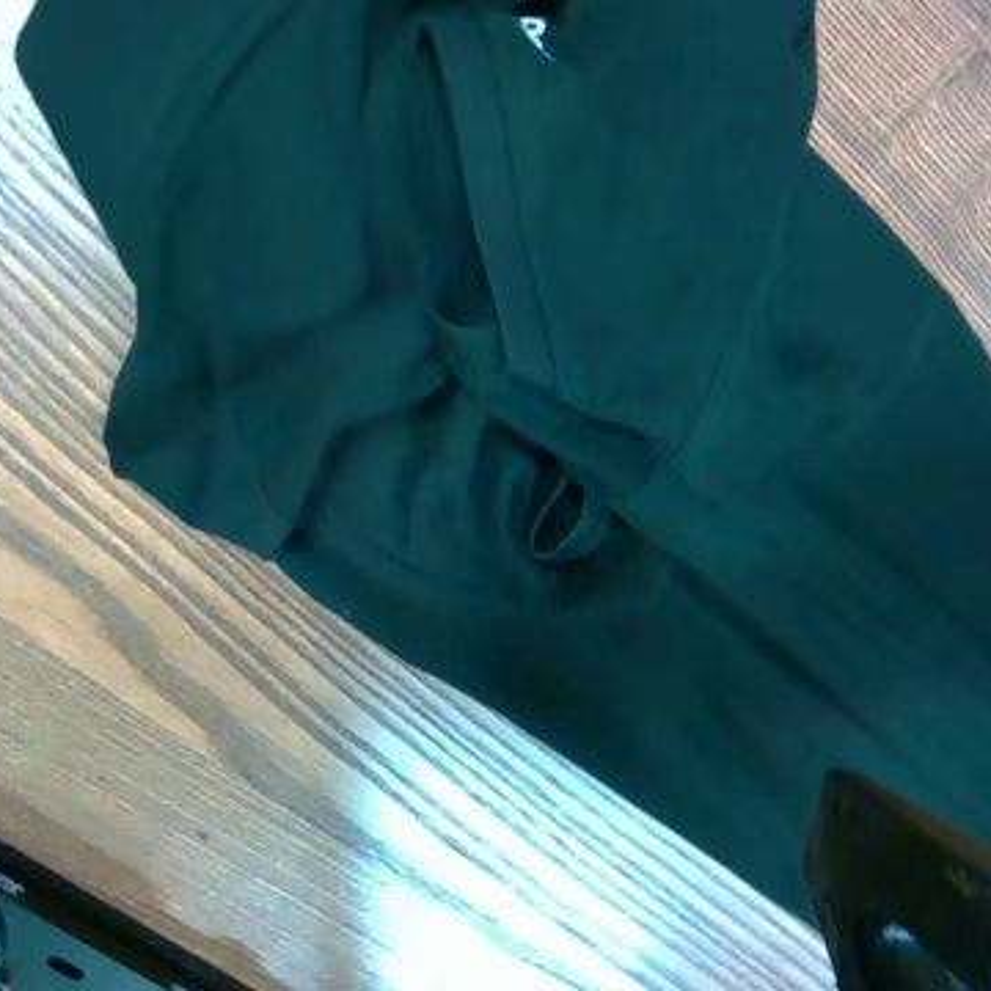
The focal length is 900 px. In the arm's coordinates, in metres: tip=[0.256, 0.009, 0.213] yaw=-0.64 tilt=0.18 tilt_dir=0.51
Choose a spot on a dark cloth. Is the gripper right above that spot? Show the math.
Dark cloth: at (560, 375)
Spot straight below the gripper: (333, 426)
Offset right in the picture ≈ 0.068 m
Offset up in the picture ≈ 0.017 m
Picture right, in the arm's axes = (cos(yaw), sin(yaw)) = (cos(-0.64), sin(-0.64)) = (0.802, -0.597)
Picture up, in the arm's axes = (-sin(yaw), cos(yaw)) = (0.597, 0.802)
Move = offset right × picture right + offset up × picture up = 0.068 × (0.802, -0.597) + 0.017 × (0.597, 0.802) = (0.065, -0.027) m
Target = tip + move = (0.256, 0.009) + (0.065, -0.027) = (0.321, -0.018) m
Length of the move = √(0.065² + (-0.027)²) = 0.070 m
Lined up (within 0.02 m)? 0.070 ≥ 0.02, so no
